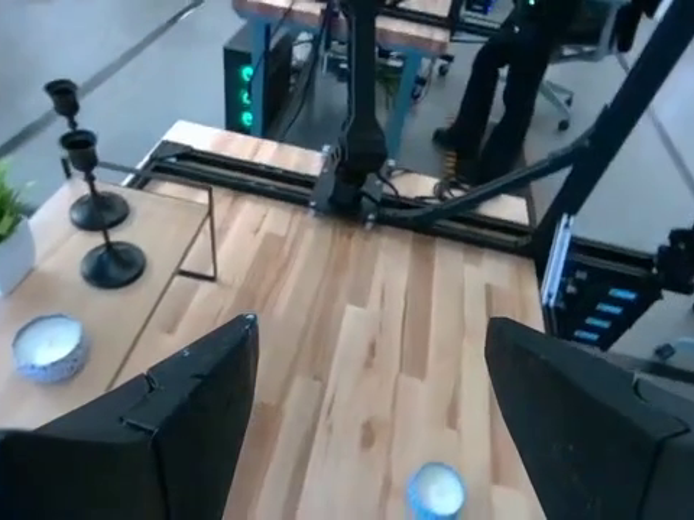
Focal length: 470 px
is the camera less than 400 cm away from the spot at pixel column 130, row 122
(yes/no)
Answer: yes
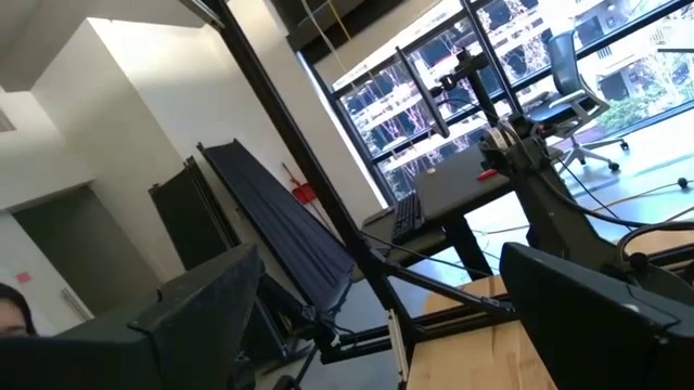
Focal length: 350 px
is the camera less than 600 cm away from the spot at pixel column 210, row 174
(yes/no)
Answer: yes
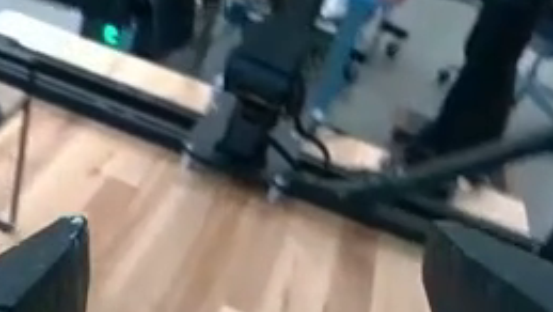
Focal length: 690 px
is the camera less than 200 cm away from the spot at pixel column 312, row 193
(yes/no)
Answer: yes
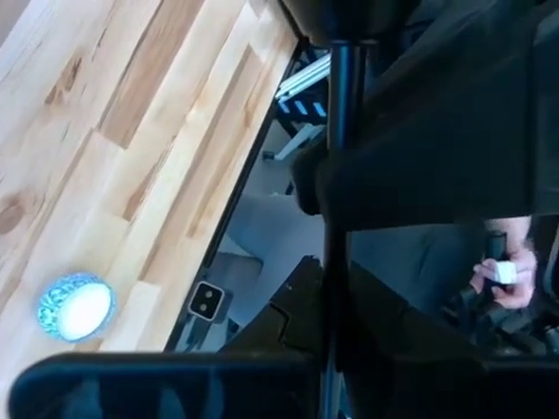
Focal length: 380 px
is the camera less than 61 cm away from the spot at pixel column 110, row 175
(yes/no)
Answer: yes
